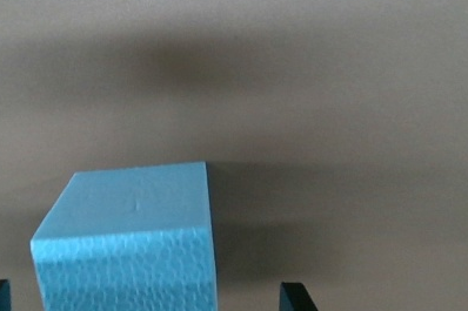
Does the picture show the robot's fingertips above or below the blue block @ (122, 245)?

below

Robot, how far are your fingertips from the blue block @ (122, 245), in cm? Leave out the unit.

2.7

